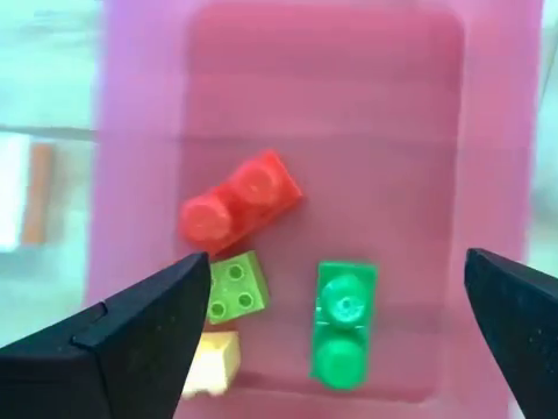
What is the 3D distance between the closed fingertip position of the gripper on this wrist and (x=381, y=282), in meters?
0.123

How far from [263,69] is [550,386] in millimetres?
210

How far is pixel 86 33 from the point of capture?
24.8 centimetres

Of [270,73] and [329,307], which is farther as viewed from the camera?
[270,73]

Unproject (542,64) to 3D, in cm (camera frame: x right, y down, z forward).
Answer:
(15.5, -8.5, 20.8)

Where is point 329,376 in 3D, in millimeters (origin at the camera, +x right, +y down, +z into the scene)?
(26, 84, 189)

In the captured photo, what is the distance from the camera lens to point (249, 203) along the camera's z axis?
19.4 cm

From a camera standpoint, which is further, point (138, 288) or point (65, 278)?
point (65, 278)

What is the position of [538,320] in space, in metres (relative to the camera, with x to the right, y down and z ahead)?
(0.056, 0.024, 0.077)

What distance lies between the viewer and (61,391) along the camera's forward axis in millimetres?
53

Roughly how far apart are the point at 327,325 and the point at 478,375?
10.1cm

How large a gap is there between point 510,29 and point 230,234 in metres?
0.201

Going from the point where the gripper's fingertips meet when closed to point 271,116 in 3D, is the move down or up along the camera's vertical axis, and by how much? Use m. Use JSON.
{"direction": "up", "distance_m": 0.074}

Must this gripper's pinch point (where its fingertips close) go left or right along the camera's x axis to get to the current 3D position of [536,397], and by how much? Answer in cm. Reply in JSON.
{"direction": "right", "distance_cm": 3.8}

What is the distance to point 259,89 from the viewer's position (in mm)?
231

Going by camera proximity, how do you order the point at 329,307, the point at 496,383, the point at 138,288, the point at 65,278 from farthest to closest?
the point at 65,278, the point at 496,383, the point at 329,307, the point at 138,288

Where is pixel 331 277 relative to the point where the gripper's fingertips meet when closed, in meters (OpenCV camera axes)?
(0.009, 0.019, 0.097)

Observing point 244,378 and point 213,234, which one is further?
point 244,378

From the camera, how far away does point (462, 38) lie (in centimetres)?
21.2

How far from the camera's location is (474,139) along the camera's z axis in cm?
21.3

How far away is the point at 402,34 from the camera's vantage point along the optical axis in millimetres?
218

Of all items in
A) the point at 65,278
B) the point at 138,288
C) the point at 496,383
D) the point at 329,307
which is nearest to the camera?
the point at 138,288

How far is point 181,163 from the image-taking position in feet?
0.785

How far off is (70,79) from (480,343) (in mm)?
301

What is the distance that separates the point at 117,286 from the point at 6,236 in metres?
0.069

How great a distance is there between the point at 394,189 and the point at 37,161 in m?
0.216

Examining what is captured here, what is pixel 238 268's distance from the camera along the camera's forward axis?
0.693 ft
